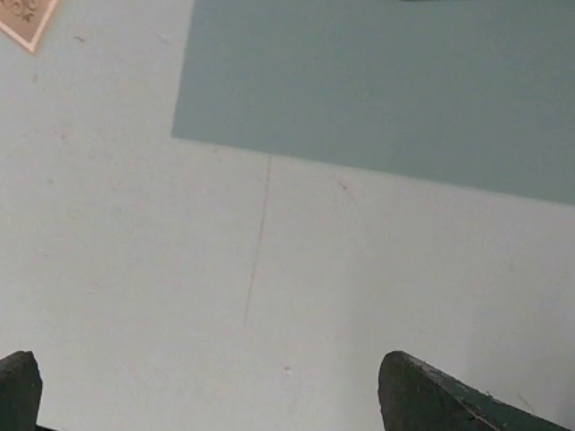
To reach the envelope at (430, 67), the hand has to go right.
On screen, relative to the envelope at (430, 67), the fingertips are lower.
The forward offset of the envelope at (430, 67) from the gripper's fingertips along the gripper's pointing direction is 179 mm.
